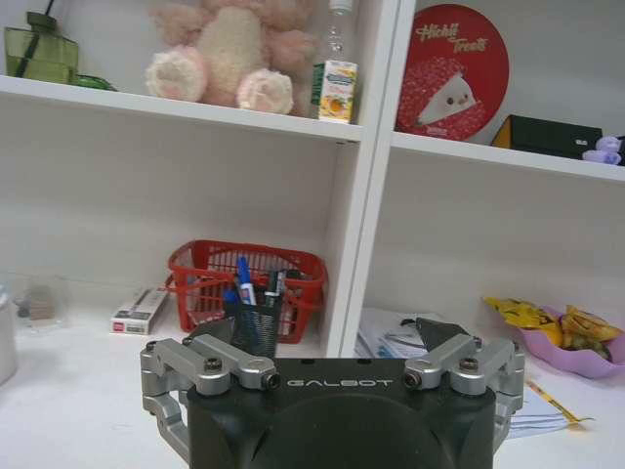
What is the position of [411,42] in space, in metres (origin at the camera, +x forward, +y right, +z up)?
(0.604, 0.166, 0.310)

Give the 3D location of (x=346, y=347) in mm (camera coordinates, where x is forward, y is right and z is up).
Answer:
(539, 54, -156)

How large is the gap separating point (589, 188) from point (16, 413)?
0.97 m

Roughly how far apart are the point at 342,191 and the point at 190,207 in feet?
1.01

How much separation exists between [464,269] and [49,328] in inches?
29.10

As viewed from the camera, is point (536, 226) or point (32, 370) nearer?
point (32, 370)

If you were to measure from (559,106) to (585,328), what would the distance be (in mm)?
408

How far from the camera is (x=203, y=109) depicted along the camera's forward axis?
0.46 m

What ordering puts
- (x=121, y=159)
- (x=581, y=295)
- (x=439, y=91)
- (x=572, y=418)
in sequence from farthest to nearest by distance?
(x=581, y=295)
(x=121, y=159)
(x=439, y=91)
(x=572, y=418)

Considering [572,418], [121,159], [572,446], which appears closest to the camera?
[572,446]

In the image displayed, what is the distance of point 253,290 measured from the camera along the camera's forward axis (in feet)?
1.81

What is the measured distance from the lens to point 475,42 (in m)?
0.61

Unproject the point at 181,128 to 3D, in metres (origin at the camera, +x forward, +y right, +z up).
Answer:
(0.690, -0.229, 0.197)

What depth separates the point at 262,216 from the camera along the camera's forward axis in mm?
733

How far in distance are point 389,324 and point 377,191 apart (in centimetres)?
28.5

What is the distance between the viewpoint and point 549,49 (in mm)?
682

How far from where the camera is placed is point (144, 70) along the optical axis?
666mm

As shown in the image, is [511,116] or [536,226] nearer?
[511,116]

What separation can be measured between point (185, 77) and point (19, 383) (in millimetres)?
416

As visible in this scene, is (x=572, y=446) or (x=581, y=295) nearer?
(x=572, y=446)

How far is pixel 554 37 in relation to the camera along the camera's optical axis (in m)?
0.68

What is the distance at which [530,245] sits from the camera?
2.519ft

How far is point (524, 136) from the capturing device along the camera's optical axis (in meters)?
0.62
